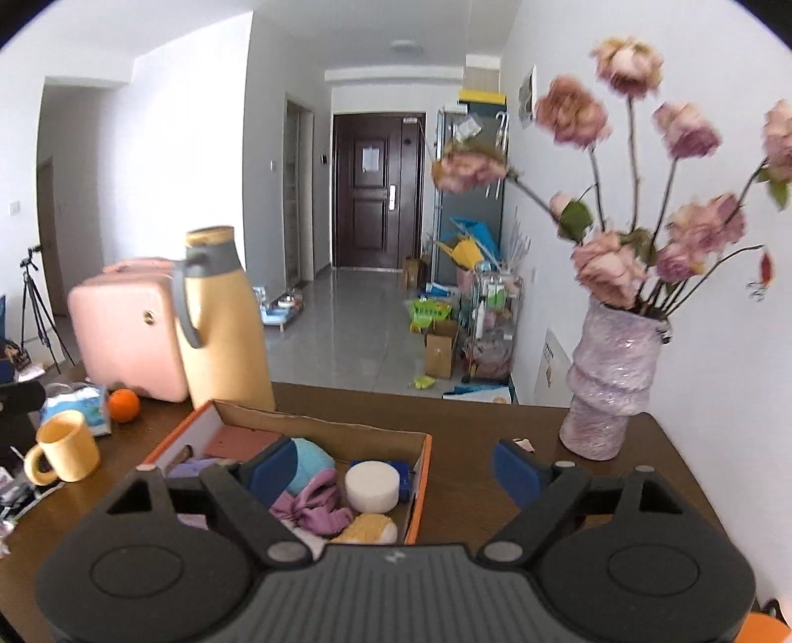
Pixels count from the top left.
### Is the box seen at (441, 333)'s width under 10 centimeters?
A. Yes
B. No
B. No

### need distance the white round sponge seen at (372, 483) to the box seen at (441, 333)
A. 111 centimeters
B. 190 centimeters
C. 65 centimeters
B. 190 centimeters

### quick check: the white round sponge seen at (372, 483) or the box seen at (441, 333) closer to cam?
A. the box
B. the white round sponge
B. the white round sponge

